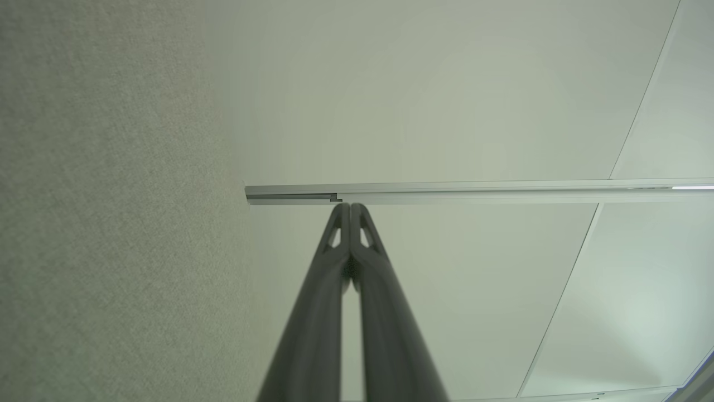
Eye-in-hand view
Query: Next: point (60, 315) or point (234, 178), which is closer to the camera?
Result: point (60, 315)
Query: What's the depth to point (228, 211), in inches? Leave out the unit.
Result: 14.1
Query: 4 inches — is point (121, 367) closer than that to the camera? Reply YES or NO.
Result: NO
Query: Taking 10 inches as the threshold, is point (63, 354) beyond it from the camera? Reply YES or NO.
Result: NO
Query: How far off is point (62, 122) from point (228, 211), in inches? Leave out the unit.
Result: 8.8
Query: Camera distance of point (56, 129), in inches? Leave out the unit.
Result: 5.6
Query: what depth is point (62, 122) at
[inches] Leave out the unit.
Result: 5.7
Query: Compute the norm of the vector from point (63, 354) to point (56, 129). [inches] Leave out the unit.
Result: 4.9
